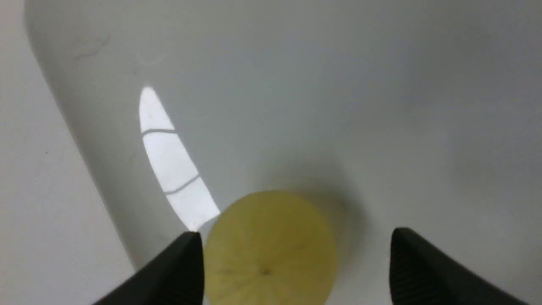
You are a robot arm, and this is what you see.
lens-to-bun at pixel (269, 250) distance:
5.8 in.
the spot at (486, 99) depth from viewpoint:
6.0 in.
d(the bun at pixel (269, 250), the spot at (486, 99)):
4.1 in.
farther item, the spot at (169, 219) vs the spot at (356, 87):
The spot at (169, 219).
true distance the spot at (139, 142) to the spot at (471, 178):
6.4 in.
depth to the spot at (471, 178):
6.1 in.
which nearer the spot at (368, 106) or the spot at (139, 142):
The spot at (368, 106).
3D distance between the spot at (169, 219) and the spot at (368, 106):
4.7 in.
